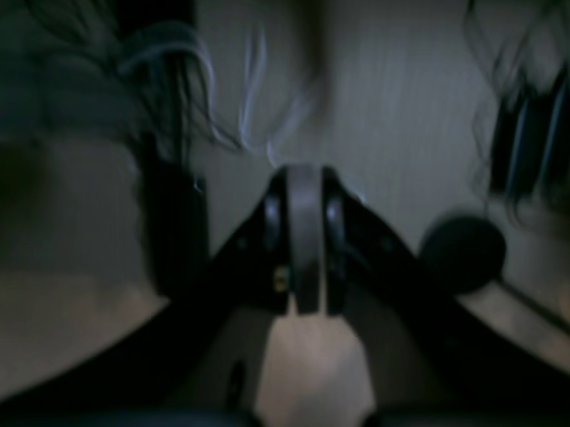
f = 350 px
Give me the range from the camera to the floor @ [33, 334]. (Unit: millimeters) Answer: 409 millimeters.
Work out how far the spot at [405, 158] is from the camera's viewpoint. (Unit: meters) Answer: 0.359 meters.
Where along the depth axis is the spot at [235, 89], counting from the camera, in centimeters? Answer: 34.7 centimeters.
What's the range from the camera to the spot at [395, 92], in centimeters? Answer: 34.3 centimeters.
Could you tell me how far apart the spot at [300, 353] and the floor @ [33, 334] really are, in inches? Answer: 11.6 inches.
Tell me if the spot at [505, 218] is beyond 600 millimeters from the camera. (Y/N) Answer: N.
